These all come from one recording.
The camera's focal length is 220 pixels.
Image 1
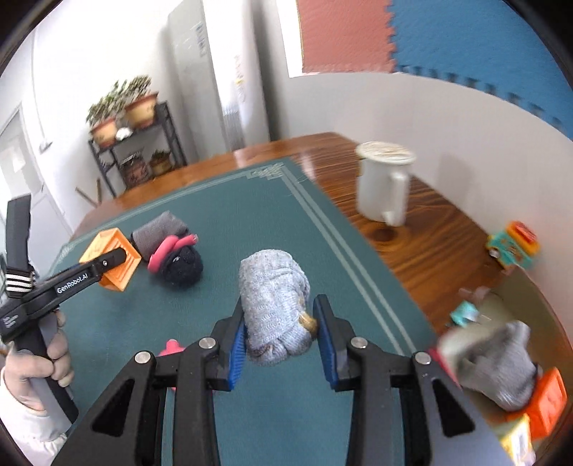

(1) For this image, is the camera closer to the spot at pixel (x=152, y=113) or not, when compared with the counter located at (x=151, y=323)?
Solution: no
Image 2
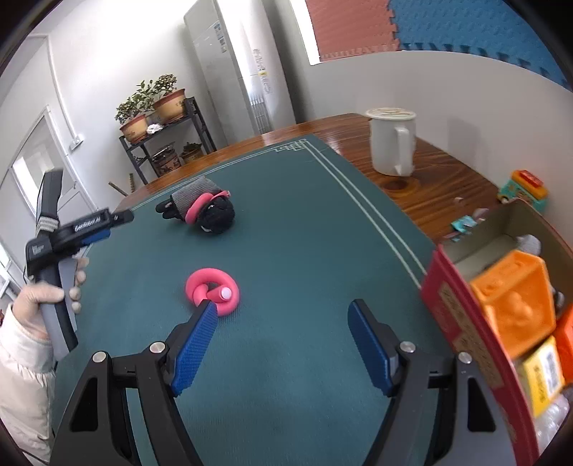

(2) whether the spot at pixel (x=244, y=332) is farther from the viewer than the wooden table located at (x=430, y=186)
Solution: no
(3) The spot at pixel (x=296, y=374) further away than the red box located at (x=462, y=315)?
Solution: yes
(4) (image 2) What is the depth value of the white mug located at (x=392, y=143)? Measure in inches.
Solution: about 10.7 in
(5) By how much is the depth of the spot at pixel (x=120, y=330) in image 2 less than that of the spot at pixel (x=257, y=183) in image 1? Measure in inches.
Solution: 8.7 in
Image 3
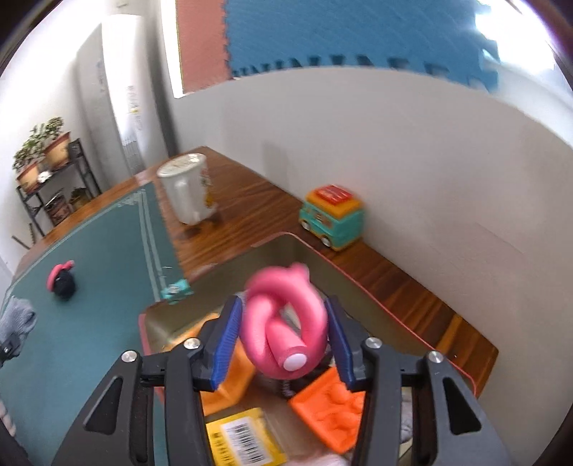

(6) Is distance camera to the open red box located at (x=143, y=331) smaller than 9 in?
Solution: yes
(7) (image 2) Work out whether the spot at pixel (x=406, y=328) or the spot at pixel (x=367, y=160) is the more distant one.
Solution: the spot at pixel (x=367, y=160)
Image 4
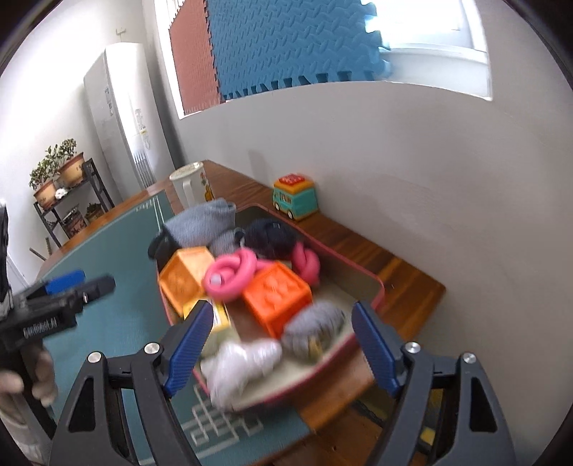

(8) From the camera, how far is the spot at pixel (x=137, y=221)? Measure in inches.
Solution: about 20.9 in
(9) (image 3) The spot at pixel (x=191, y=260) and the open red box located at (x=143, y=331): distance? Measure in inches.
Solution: about 6.2 in
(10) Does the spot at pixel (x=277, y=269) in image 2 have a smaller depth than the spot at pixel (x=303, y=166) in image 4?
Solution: yes
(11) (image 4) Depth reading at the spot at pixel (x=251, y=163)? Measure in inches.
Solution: about 21.3 in
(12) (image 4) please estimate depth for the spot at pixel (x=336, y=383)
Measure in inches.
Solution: about 6.6 in
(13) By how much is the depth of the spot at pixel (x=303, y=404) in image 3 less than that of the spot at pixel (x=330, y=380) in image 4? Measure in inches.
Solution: 2.3 in
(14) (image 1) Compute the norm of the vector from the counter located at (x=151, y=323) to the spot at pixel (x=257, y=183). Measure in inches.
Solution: about 13.1 in
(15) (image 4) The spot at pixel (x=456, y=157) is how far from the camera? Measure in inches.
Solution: about 5.7 in
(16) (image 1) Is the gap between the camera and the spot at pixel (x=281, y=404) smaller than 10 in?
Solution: yes
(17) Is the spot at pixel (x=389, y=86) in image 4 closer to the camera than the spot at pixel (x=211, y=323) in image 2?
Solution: no
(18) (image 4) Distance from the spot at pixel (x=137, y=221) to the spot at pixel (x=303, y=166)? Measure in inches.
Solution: about 19.0 in
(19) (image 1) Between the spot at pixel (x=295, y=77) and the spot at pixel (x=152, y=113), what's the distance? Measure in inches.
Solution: about 35.8 in
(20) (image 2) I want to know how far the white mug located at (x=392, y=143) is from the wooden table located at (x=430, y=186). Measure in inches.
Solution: about 3.4 in
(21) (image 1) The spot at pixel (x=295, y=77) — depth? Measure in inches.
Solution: about 31.6 in
